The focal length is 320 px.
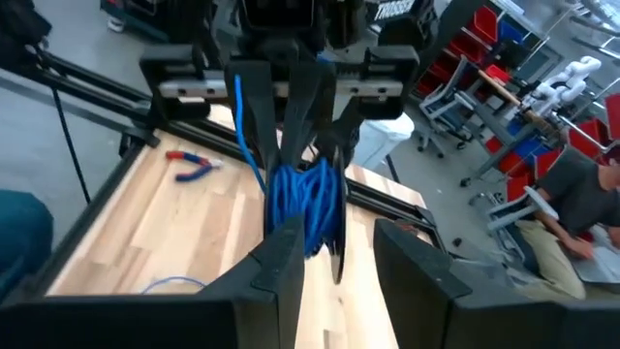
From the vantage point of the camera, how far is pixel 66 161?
1.320m

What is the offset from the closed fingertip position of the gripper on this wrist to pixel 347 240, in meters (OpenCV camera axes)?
(0.065, 0.119, 0.558)

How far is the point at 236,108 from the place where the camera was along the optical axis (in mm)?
179

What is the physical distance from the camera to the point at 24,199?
0.493 meters

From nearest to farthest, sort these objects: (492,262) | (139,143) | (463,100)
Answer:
1. (139,143)
2. (492,262)
3. (463,100)

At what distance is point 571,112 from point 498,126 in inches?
24.09

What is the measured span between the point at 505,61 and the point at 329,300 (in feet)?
15.241

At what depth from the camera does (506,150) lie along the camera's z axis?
3197mm

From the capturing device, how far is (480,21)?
4217 mm

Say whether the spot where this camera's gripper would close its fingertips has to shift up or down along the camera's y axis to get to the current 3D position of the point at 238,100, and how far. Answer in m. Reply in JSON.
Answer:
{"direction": "up", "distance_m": 0.062}

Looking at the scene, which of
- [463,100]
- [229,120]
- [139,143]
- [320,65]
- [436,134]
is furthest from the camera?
[436,134]

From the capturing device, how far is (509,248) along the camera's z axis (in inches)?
78.81

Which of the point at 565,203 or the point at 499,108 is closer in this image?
the point at 565,203

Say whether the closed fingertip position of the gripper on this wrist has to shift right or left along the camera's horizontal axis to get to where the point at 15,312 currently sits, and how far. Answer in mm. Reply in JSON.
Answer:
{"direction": "left", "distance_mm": 43}

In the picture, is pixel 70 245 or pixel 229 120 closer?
pixel 70 245

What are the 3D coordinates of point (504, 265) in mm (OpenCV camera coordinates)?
(1306, 601, 2108)

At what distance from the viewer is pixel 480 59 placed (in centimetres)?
404.9

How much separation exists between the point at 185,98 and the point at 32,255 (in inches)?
18.87

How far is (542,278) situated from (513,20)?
389.3 centimetres

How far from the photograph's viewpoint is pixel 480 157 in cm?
445.6

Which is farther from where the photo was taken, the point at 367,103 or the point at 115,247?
the point at 115,247

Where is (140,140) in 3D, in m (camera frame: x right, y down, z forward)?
(-0.314, -0.067, 0.573)

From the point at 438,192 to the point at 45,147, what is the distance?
2.923 metres

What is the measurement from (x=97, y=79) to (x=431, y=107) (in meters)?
3.519

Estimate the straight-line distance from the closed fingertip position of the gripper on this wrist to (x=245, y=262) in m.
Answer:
0.046

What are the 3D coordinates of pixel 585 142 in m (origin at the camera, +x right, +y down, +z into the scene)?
(2.140, -0.268, 2.425)

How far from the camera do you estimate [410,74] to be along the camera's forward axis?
218mm
